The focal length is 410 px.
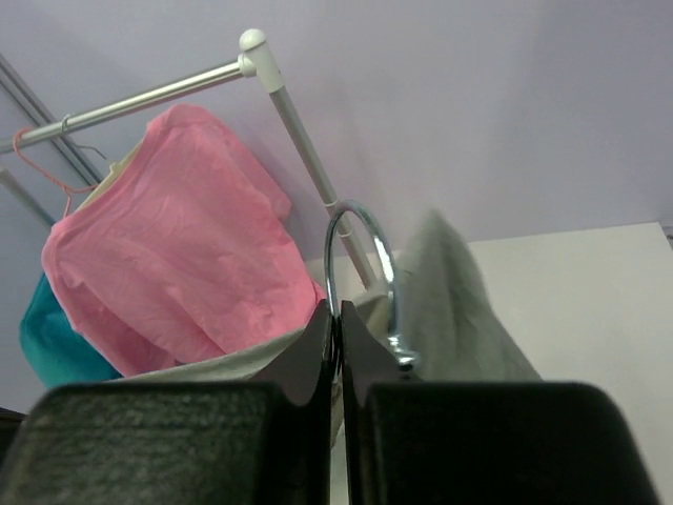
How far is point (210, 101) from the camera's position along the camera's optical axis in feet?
2.484

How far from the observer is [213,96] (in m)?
0.749

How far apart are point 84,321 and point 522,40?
2.388ft

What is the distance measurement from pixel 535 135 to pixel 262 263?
1.714 ft

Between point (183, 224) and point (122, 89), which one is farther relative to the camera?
point (122, 89)

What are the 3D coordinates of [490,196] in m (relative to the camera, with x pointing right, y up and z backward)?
(0.282, 0.114, -0.772)

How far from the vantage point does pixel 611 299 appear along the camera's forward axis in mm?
656

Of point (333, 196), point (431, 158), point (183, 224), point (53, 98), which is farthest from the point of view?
point (53, 98)

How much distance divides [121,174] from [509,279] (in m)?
0.669

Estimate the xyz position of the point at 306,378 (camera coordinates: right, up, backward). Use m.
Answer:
(-0.007, -0.023, -0.080)

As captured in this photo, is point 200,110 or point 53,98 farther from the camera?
point 53,98

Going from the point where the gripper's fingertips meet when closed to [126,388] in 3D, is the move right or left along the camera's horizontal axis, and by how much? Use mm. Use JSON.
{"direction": "left", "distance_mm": 16}

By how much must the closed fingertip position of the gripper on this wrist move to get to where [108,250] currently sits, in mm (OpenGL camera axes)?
(-330, 28, -436)

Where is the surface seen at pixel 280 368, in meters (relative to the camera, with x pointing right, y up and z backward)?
(-0.013, -0.023, -0.086)

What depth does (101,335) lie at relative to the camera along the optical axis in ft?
1.901

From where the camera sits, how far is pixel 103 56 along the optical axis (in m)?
0.740

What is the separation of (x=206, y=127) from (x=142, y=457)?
2.439ft

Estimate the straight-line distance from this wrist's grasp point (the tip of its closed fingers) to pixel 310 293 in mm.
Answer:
645

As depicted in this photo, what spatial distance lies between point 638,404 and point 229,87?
2.605 ft

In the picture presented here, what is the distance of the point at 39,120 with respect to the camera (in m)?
0.858

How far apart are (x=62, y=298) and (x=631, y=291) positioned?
842 millimetres

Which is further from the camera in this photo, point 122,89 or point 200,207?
point 122,89

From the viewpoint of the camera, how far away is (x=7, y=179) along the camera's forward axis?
0.646 m

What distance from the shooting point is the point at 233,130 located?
79.3cm

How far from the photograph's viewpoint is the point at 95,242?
1.872 ft

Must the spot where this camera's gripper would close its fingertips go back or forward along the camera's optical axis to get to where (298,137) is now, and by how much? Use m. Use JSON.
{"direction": "forward", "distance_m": 0.344}

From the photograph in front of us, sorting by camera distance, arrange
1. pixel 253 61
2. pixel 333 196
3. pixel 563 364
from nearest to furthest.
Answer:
1. pixel 253 61
2. pixel 333 196
3. pixel 563 364
